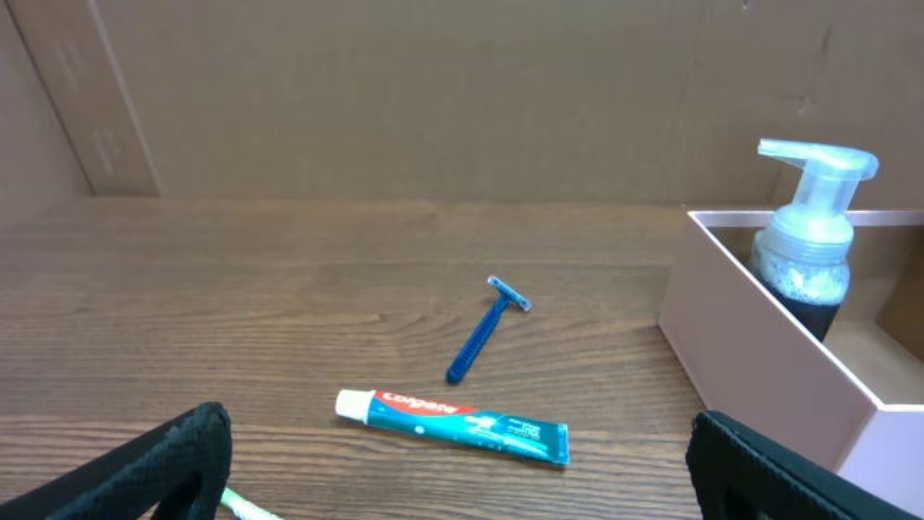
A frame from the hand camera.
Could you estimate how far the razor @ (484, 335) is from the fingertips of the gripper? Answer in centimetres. 26.9
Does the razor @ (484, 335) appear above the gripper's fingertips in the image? yes
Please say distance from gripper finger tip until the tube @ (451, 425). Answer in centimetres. 19.6
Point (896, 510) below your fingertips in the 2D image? yes
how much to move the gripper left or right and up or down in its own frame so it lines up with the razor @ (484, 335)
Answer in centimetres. 1.6 to the right, then 13.9 down
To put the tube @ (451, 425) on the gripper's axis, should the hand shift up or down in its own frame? down
